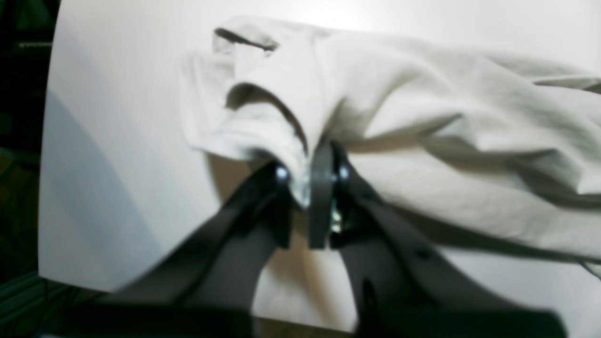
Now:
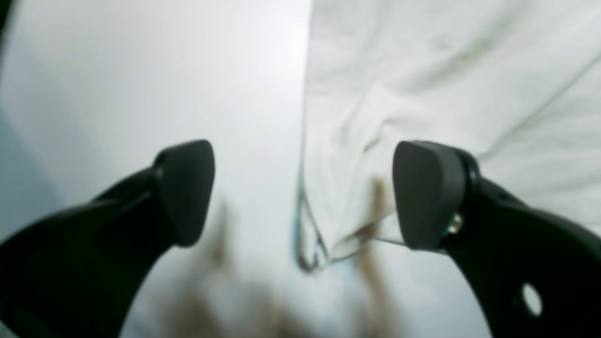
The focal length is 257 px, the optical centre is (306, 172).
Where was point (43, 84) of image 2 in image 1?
[99, 79]
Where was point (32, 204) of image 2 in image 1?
[87, 170]
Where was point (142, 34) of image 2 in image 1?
[171, 39]
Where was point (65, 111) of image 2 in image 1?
[114, 99]
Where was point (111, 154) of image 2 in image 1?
[146, 130]
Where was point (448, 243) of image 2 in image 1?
on the gripper
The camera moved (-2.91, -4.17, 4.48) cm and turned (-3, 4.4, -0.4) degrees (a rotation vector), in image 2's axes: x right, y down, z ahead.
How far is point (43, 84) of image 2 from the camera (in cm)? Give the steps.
In image 1: (99, 79)
Lens distortion: too large to triangulate
Estimated depth: about 19.1 cm
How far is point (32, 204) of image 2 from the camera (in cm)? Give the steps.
In image 1: (87, 170)
Lens distortion: too large to triangulate
Estimated depth: about 19.8 cm
